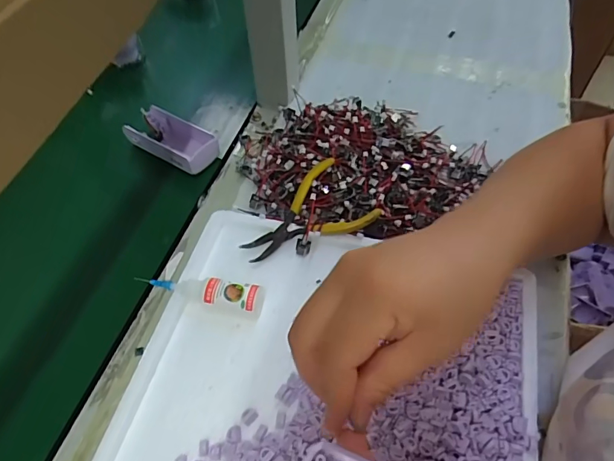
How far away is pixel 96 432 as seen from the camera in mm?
305

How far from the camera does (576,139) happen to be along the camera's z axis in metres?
0.337

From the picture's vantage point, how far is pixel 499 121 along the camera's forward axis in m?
0.483

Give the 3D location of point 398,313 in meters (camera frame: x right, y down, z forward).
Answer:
(0.041, 0.038, 0.192)

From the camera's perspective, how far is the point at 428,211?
39.9 centimetres

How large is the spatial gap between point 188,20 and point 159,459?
657mm

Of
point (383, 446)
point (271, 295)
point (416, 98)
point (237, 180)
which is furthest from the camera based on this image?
point (416, 98)

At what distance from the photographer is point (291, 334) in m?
0.220

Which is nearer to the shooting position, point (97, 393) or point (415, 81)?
point (97, 393)

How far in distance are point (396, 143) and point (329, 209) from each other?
89 millimetres

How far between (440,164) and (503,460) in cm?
25.5

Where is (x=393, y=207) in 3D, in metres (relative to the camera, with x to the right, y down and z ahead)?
(0.075, -0.019, 0.385)

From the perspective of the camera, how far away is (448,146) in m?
0.460

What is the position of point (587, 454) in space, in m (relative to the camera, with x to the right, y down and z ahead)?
(0.134, 0.107, 0.200)

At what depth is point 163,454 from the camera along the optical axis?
281 mm

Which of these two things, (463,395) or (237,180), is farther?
(237,180)

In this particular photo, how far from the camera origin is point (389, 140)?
410 millimetres

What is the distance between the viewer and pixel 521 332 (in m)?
0.318

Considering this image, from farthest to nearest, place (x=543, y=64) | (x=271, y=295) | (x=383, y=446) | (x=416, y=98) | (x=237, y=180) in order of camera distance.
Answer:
1. (x=543, y=64)
2. (x=416, y=98)
3. (x=237, y=180)
4. (x=271, y=295)
5. (x=383, y=446)

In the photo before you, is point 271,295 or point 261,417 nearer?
point 261,417

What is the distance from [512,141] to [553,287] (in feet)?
0.654

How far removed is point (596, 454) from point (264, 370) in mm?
203

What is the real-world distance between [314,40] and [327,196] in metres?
0.297
